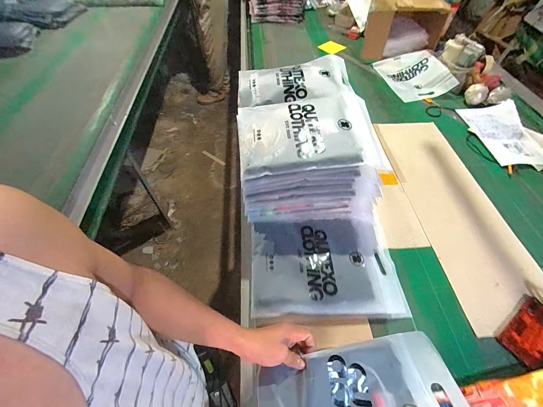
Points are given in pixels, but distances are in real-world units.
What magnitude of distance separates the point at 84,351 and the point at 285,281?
0.430 m

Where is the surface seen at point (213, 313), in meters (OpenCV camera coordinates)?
(-0.102, 0.194, 0.436)

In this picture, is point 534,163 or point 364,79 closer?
point 534,163

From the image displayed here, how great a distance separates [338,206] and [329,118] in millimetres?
231

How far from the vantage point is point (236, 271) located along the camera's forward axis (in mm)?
1518

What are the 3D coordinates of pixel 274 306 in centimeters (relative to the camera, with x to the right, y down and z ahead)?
(0.7, 23.5, 56.3)

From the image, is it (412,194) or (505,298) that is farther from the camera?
(412,194)

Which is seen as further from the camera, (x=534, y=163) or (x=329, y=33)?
(x=329, y=33)

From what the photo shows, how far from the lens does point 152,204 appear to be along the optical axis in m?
1.595

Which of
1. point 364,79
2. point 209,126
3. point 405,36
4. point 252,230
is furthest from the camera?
point 209,126

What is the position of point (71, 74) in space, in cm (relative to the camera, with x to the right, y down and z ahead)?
(-88.8, -57.0, 109.7)

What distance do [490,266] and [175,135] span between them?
226.5cm

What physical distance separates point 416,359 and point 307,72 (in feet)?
2.516

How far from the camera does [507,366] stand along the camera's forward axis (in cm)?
52.3

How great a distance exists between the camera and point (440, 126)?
3.375ft

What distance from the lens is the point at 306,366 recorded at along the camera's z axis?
421 mm

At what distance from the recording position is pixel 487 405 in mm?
470

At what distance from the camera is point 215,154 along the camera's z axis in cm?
212.1

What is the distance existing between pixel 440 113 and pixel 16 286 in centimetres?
137.5

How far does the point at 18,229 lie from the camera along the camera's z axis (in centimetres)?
19.3

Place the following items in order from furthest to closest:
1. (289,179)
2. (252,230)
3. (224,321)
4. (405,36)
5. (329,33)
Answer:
(329,33) > (405,36) > (252,230) > (289,179) > (224,321)

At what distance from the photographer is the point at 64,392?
19.3 cm

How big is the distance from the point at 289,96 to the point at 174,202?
1345mm
